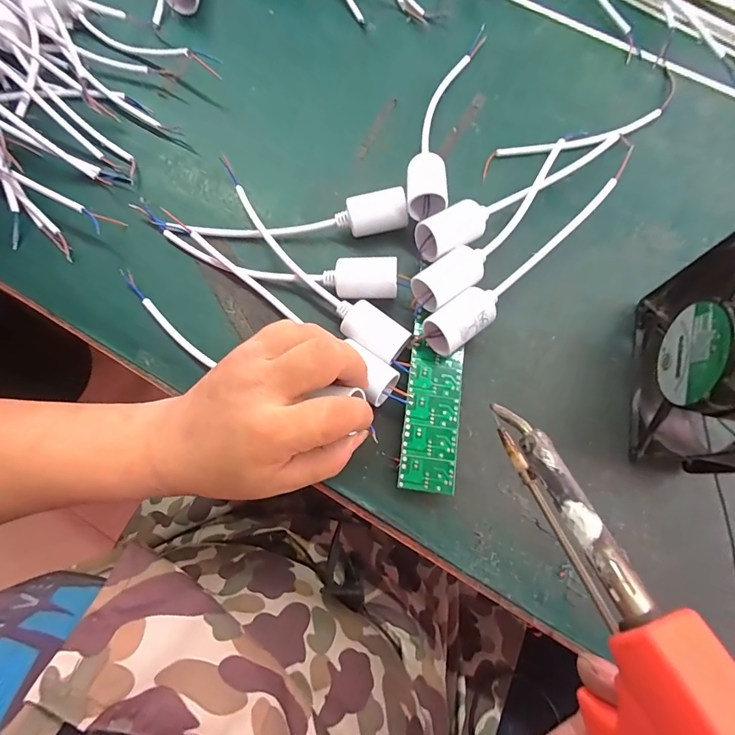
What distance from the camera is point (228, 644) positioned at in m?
0.186

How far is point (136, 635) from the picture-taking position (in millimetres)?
180

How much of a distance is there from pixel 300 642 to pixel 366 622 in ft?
0.198

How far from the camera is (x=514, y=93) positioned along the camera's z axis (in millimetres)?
361

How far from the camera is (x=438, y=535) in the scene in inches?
10.78

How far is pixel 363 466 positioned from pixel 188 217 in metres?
0.231

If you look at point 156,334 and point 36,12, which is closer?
point 156,334

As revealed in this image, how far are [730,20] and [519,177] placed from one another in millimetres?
260

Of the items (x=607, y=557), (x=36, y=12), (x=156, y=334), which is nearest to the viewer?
(x=607, y=557)

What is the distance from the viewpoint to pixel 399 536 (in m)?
0.274

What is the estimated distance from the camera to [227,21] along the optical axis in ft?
1.272

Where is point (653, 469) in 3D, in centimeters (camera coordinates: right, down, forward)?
(19.4, 7.0, 28.4)

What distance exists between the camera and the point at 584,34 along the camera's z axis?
38.3 centimetres

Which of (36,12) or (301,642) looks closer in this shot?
(301,642)

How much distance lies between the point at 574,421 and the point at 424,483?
4.59 inches

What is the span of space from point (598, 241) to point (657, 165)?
88mm

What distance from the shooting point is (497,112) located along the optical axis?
14.08 inches

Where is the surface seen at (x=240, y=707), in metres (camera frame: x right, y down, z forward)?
(-0.049, 0.130, 0.160)

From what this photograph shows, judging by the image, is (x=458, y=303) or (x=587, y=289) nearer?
(x=458, y=303)

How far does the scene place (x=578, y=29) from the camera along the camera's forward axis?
386 mm

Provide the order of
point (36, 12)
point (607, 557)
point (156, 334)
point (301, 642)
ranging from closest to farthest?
1. point (607, 557)
2. point (301, 642)
3. point (156, 334)
4. point (36, 12)

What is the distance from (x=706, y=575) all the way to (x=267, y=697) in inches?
10.29

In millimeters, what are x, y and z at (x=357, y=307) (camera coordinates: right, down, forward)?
(-7, -41, 287)
